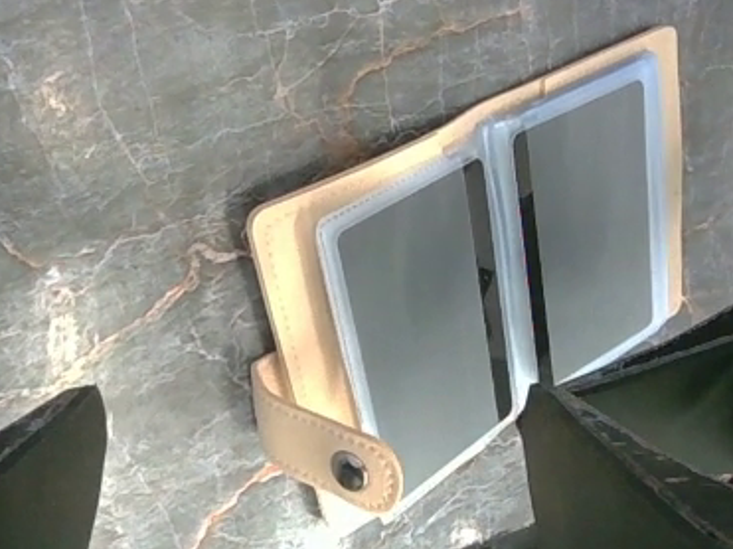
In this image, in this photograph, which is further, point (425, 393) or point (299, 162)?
point (425, 393)

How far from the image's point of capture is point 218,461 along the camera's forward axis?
220 mm

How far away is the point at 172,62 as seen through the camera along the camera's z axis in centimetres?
18.5

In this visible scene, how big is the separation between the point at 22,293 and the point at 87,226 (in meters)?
0.020

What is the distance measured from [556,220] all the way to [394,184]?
0.209 feet

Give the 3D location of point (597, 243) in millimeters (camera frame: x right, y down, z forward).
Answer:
(71, -9, 270)

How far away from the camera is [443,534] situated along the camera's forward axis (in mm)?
280

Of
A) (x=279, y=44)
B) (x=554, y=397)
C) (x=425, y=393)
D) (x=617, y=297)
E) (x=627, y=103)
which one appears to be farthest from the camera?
(x=617, y=297)

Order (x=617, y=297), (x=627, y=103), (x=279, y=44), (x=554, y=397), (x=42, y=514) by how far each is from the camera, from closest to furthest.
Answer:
1. (x=42, y=514)
2. (x=554, y=397)
3. (x=279, y=44)
4. (x=627, y=103)
5. (x=617, y=297)

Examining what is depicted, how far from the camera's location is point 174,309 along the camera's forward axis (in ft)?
0.659

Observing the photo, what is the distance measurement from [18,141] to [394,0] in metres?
0.098

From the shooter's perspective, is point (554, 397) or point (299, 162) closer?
point (554, 397)

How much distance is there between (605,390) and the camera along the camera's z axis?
0.220 meters

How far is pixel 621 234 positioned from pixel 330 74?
0.115 m

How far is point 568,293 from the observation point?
0.268 m

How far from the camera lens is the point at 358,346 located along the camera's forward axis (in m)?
0.218

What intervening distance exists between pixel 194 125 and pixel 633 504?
131mm

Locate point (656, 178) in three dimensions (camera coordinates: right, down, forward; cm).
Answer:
(9.1, -3.0, 27.7)

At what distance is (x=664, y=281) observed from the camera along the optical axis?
0.297 meters

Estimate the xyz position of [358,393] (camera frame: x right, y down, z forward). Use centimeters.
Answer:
(-0.2, 3.1, 22.3)

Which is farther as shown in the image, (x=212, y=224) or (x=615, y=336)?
(x=615, y=336)

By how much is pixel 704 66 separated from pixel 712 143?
0.097 ft

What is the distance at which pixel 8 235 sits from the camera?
0.569 ft
